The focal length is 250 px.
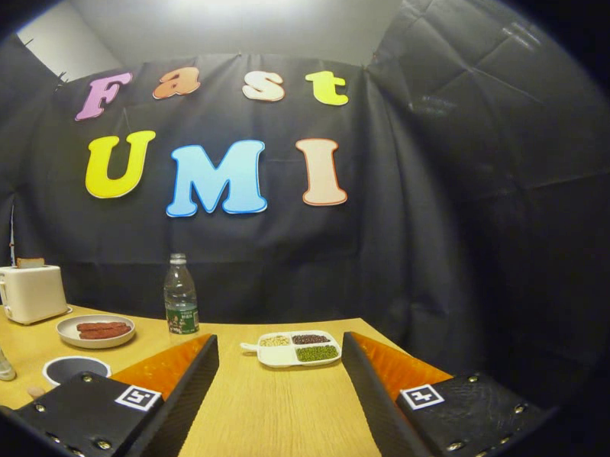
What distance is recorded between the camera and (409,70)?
0.73 meters

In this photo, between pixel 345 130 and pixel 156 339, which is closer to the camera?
pixel 156 339

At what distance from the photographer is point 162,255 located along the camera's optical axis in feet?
2.27

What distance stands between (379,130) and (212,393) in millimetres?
968

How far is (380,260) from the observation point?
77.8cm

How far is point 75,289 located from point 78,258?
138 millimetres

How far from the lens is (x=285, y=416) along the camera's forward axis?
8.36 inches

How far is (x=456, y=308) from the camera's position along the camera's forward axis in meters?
0.64

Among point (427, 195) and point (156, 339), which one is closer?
point (156, 339)

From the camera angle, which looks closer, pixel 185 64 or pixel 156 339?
pixel 156 339

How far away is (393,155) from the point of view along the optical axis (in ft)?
2.66

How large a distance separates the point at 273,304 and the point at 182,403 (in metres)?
0.69

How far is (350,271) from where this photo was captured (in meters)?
0.79

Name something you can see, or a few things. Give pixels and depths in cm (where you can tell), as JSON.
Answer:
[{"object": "white divided dish", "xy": [298, 348], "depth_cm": 39.6}, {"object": "wooden table", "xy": [263, 428]}, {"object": "cream toaster", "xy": [32, 293]}]

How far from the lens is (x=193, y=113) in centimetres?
78.3

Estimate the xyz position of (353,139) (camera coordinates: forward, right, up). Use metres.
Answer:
(0.847, 0.181, 0.368)

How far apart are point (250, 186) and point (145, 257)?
0.43 metres

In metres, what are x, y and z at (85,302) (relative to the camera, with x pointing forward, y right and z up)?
(0.602, -0.788, -0.298)
